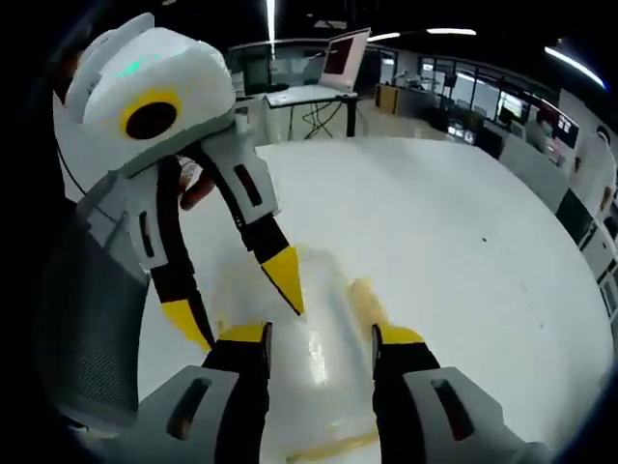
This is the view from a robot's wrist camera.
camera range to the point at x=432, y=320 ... 20.7 centimetres
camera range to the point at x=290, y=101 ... 49.3 centimetres
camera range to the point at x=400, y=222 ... 32.8 centimetres
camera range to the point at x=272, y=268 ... 11.7 centimetres
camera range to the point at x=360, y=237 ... 30.5 centimetres
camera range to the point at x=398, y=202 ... 36.8 centimetres
